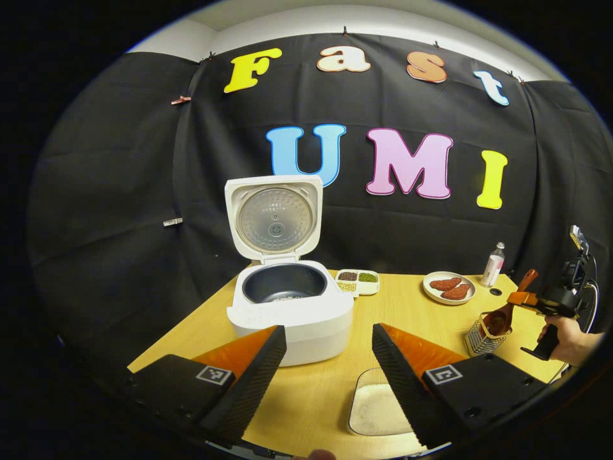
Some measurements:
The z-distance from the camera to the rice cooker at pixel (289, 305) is 32.0 centimeters.
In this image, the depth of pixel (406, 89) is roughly 56.3 centimeters.
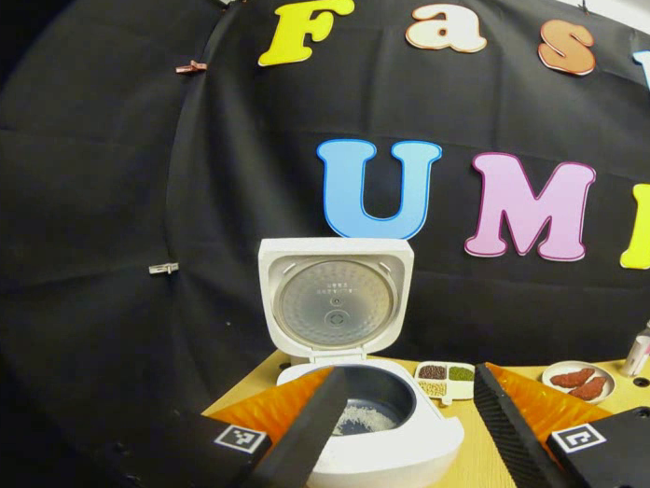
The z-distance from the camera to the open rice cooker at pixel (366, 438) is 28.2 centimeters.
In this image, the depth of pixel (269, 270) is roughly 43.9 centimeters.
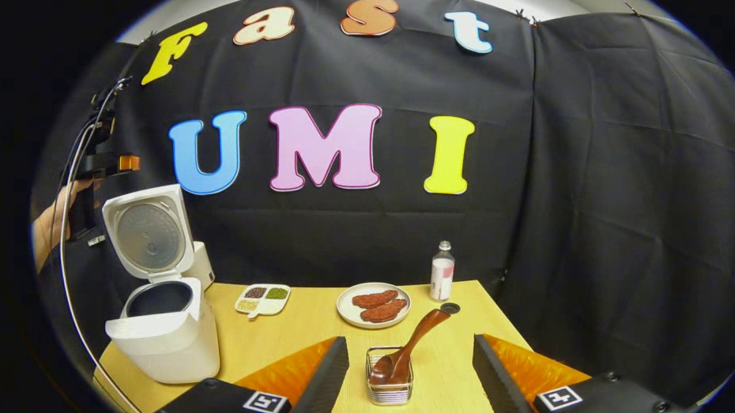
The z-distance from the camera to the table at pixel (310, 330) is 52.7 centimeters.
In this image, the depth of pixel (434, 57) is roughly 72.6 centimeters.
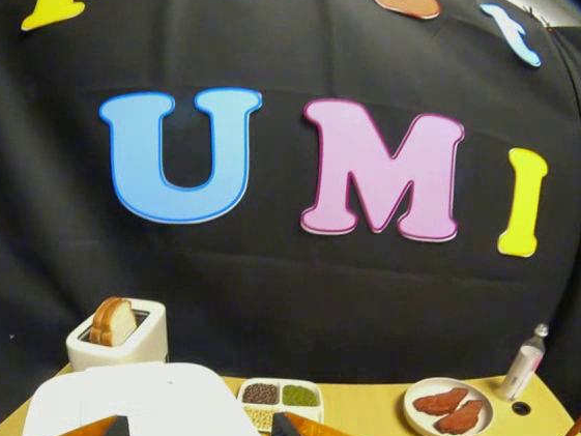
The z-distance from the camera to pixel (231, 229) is 62.1 centimeters.
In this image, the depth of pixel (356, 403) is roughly 56.0 centimeters.
